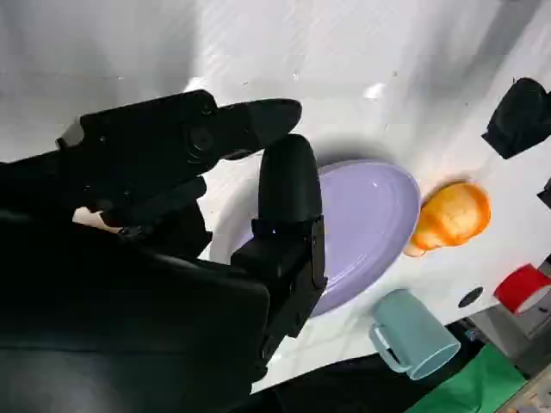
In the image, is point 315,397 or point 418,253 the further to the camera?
point 315,397

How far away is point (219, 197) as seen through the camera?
0.248 m

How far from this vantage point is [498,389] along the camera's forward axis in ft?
3.041

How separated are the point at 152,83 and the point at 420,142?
0.231m

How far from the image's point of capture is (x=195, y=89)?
0.195 m

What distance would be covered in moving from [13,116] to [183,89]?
0.085 metres

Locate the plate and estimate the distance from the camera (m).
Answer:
[370, 215], 0.327 m

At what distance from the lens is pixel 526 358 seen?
1.943m

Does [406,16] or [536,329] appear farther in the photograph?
[536,329]

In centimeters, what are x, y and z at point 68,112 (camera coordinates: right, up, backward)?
(-10.8, 5.1, -17.5)

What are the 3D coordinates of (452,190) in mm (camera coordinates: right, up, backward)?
(185, 20, -350)

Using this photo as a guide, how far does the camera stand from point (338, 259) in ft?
1.155

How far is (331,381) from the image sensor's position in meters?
0.881

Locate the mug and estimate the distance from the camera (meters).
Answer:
[414, 335], 0.421 meters

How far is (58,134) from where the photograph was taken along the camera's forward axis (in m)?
0.179

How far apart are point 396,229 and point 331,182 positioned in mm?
109

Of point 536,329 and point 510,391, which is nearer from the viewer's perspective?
point 510,391

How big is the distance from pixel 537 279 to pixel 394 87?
1.949ft

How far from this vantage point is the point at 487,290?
649mm
